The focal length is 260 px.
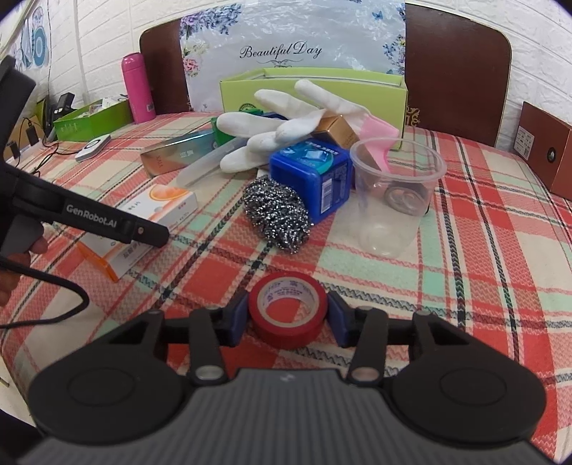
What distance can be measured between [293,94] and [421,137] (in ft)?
0.709

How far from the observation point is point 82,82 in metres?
0.661

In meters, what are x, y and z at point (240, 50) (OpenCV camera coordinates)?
(-0.095, -0.376, 0.454)

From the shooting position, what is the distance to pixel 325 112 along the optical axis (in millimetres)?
229

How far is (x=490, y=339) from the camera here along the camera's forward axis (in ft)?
0.429

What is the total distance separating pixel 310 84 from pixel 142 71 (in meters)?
0.563

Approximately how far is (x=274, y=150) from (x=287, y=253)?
9.2 cm

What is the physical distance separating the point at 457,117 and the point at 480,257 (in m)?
0.345

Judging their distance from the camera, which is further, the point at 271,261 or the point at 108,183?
the point at 108,183

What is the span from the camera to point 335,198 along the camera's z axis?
9.09 inches

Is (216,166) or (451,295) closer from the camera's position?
(451,295)

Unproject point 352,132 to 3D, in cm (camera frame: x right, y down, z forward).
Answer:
(6.2, -9.2, 23.2)

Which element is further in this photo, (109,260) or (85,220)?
(109,260)

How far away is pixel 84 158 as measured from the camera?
1.330 feet

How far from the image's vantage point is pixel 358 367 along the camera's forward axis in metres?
0.060

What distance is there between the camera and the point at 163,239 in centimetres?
18.9

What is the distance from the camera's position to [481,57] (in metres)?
0.298

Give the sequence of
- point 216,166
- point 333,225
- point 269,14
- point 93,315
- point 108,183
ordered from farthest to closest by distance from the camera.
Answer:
point 269,14 > point 108,183 > point 216,166 > point 333,225 > point 93,315

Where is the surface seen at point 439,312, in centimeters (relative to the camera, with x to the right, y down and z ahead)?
(10.5, 5.6, 15.5)

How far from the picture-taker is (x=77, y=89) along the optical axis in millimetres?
682

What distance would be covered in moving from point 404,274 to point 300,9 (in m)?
0.486

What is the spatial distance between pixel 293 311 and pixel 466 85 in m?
0.489

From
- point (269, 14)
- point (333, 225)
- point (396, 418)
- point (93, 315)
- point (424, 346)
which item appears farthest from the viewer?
point (269, 14)
